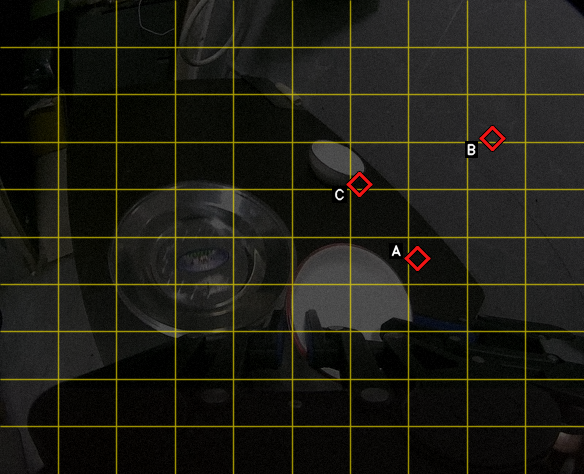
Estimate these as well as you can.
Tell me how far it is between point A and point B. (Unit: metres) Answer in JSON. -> {"answer_m": 0.220}
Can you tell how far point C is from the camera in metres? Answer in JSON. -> {"answer_m": 0.420}
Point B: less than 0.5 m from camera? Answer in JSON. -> {"answer": true}
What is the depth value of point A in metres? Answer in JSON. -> {"answer_m": 0.356}
